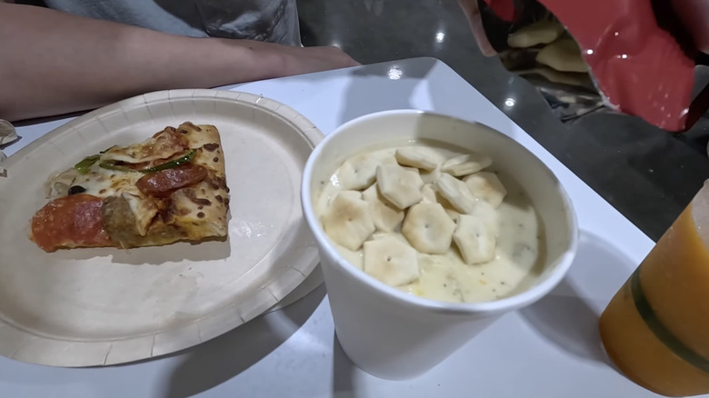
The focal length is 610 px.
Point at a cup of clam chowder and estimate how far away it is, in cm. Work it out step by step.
Pixel: (429, 235)
Edges: (323, 271), (563, 189)
Size in the image = √((563 − 323)² + (271 − 189)²) = 254 px
Actual size ≈ 10.1 cm
Distance = focal length × actual size ÷ size in the image = 610 × 10.1 ÷ 254 = 24.3 cm
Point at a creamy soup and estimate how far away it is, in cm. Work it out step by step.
Pixel: (433, 222)
Edges: (320, 189), (544, 256)
Size in the image = √((544 − 320)² + (256 − 189)²) = 234 px
Actual size ≈ 9.3 cm
Distance = focal length × actual size ÷ size in the image = 610 × 9.3 ÷ 234 = 24.2 cm
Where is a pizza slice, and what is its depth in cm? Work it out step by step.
Pixel: (139, 194)
Edges: (32, 223), (224, 171)
Size in the image = √((224 − 32)² + (223 − 171)²) = 199 px
Actual size ≈ 12.2 cm
Distance = focal length × actual size ÷ size in the image = 610 × 12.2 ÷ 199 = 37.4 cm
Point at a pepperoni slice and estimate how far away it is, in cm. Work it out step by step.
Pixel: (70, 223)
Edges: (32, 229), (103, 219)
Size in the image = √((103 − 32)² + (229 − 219)²) = 72 px
Actual size ≈ 4.1 cm
Distance = focal length × actual size ÷ size in the image = 610 × 4.1 ÷ 72 = 34.7 cm
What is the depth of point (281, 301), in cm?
30.4
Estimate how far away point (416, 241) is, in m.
0.236
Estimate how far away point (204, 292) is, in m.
0.320
